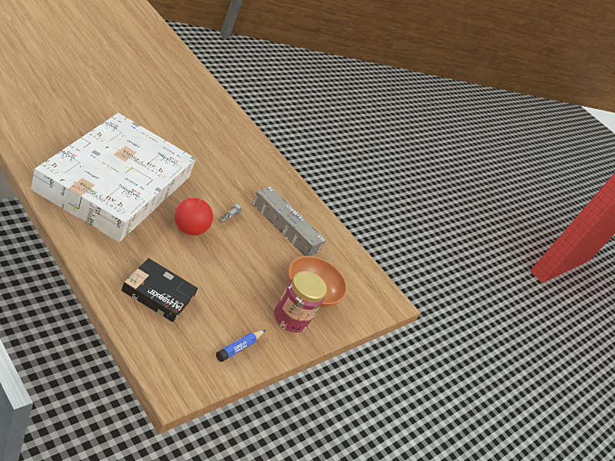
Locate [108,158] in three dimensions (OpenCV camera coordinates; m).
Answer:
(-0.380, -0.137, 1.327)

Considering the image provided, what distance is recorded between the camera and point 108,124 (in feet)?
4.595

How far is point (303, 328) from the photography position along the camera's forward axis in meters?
1.257

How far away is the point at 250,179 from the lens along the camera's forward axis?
1543 millimetres

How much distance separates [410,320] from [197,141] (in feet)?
2.014

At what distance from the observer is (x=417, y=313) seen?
1.435m

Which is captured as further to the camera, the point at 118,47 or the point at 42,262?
the point at 42,262

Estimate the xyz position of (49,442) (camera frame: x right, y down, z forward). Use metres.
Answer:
(-0.692, 0.568, 1.868)

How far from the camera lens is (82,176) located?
126.5 centimetres

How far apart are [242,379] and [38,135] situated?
2.134 feet

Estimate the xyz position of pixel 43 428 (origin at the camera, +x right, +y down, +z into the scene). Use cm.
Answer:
(-71.6, 53.7, 188.8)

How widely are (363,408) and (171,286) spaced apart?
1348mm

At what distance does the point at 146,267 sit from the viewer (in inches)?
47.47

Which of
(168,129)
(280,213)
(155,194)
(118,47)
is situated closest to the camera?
(155,194)

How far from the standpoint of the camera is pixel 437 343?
275.3 centimetres

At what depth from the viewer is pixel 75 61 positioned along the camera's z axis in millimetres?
1608

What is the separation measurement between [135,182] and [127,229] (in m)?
0.101

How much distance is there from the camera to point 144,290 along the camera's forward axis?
1.169 m

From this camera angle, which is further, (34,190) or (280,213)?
(280,213)

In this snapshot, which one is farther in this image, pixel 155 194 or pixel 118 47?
pixel 118 47

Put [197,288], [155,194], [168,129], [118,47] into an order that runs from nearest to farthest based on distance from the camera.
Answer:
1. [197,288]
2. [155,194]
3. [168,129]
4. [118,47]

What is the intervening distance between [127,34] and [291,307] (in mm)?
955

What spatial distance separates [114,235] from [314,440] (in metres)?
1.210
